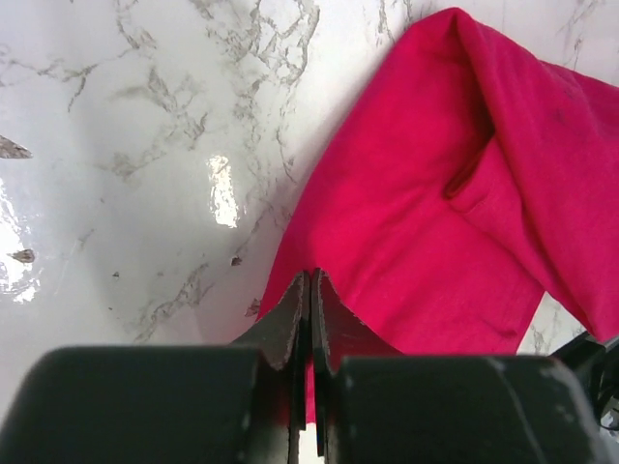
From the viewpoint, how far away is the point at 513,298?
25.8 centimetres

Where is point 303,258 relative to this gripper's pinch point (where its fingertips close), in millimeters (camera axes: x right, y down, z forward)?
(-3, -8, 13)

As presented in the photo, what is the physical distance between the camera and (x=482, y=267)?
235 mm

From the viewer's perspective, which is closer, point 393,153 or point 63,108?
point 63,108

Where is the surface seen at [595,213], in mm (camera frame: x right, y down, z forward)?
(158, -11, 212)

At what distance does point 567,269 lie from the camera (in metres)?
0.223

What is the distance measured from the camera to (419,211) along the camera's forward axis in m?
0.196

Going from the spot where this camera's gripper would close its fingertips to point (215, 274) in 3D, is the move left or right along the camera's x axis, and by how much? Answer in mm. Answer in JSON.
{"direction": "left", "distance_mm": 39}

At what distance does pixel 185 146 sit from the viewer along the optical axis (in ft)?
0.452

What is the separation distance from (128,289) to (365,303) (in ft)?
0.359

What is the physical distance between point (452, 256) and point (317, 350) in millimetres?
164

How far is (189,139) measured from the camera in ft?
0.453

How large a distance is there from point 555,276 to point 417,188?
0.118 metres

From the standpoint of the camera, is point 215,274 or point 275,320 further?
point 215,274

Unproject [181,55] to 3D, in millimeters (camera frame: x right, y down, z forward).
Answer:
(-47, -62, 131)

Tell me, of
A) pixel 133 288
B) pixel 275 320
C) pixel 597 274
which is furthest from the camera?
pixel 597 274

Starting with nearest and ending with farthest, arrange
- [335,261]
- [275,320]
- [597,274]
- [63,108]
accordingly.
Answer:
[275,320], [63,108], [335,261], [597,274]

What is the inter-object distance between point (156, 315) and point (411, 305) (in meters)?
0.132

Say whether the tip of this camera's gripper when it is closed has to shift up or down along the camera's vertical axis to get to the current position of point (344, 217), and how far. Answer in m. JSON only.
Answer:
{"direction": "up", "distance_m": 0.026}

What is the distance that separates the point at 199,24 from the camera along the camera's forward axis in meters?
0.132

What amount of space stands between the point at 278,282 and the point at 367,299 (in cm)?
5.2

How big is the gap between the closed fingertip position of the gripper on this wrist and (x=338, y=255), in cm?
2.9

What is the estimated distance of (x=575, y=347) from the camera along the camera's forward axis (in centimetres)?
36.3

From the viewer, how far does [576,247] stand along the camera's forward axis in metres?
0.215

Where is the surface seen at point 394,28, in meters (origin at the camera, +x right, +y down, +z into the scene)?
(0.037, -0.095, 0.174)

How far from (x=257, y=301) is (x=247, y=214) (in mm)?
39

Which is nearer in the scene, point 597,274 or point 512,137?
point 512,137
